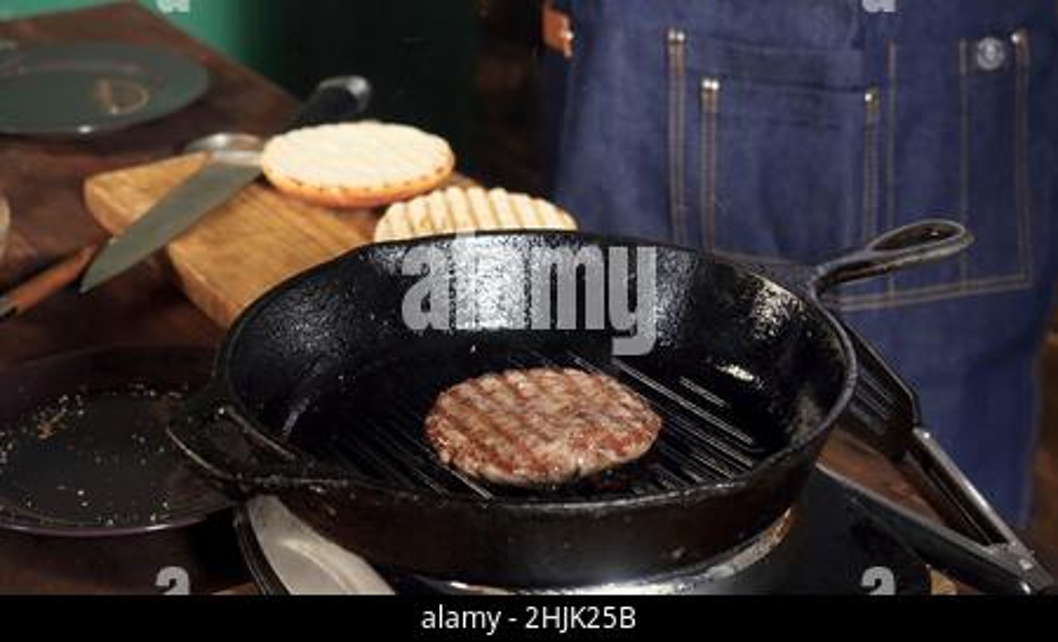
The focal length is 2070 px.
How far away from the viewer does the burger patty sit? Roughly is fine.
39 inches
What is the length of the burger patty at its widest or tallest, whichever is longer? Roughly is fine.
4 inches
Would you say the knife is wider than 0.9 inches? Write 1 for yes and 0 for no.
1
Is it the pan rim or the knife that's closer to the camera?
the pan rim
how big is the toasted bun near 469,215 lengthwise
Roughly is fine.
5 inches
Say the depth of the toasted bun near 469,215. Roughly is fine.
51 inches
